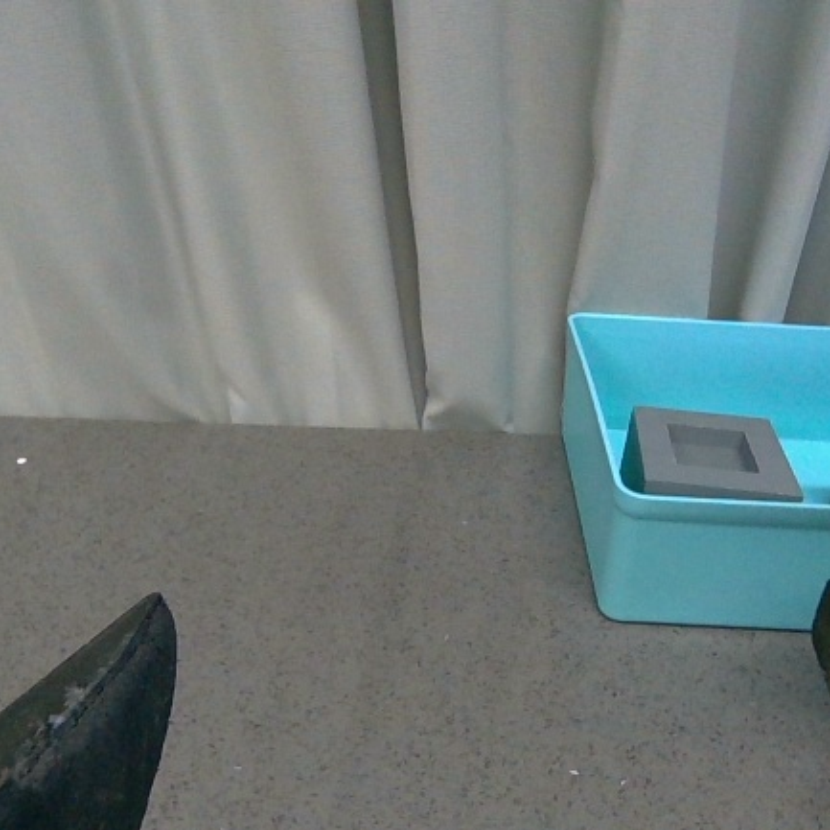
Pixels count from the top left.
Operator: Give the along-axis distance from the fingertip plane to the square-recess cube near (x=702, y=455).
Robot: 13.8 in.
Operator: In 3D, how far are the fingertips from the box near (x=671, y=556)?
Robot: 13.9 in.
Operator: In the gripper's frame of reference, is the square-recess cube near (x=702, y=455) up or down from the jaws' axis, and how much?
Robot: Down: 6.6 in.
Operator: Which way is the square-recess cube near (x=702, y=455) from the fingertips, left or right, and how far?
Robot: Right: 6.9 in.
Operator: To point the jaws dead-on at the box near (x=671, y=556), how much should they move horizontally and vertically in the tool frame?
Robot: Right: 5.3 in and down: 7.4 in.
